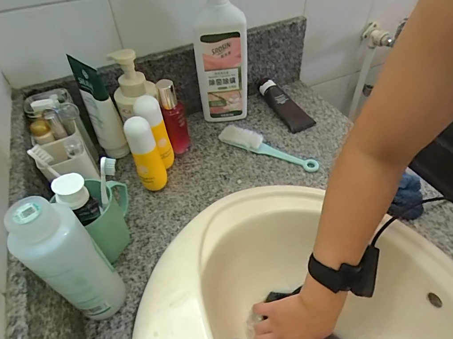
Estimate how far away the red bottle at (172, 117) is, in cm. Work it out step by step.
Opposite edges: (164, 78), (183, 154)
Actual span parallel to the image plane ≈ 14.4 cm
Span in pixels = sqrt((183 - 164)^2 + (154 - 78)^2) = 78 px
Focal length ≈ 300 px
Depth = focal length * actual span / span in pixels = 300 * 14.4 / 78 = 55.4 cm
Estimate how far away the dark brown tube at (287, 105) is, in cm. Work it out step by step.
Opposite edges: (259, 82), (307, 128)
Actual span parallel to the image plane ≈ 15.0 cm
Span in pixels = sqrt((307 - 259)^2 + (128 - 82)^2) = 66 px
Depth = focal length * actual span / span in pixels = 300 * 15.0 / 66 = 68.2 cm
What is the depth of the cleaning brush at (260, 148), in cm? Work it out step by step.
Opposite edges: (222, 131), (319, 165)
Actual span parallel to the image plane ≈ 20.6 cm
Span in pixels = sqrt((319 - 222)^2 + (165 - 131)^2) = 103 px
Depth = focal length * actual span / span in pixels = 300 * 20.6 / 103 = 60.0 cm
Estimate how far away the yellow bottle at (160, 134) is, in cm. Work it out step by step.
Opposite edges: (144, 94), (166, 169)
Actual span parallel to the image plane ≈ 13.9 cm
Span in pixels = sqrt((166 - 144)^2 + (169 - 94)^2) = 78 px
Depth = focal length * actual span / span in pixels = 300 * 13.9 / 78 = 53.5 cm
